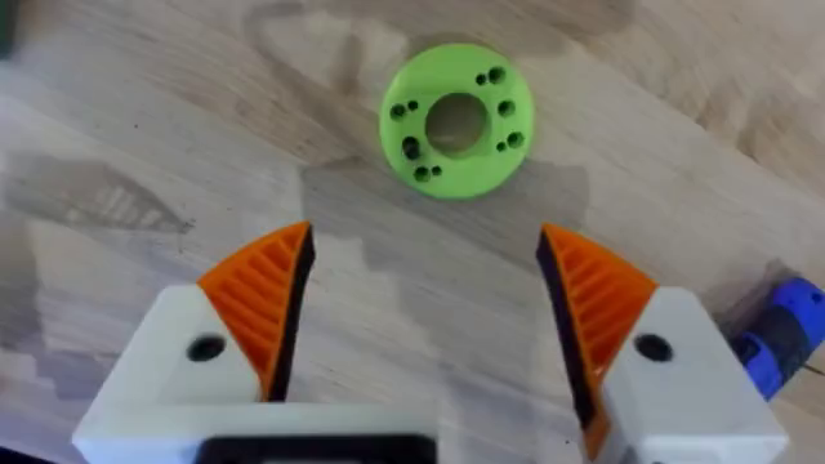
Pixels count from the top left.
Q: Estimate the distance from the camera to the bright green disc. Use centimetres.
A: 26.0
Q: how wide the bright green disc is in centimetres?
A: 8.8
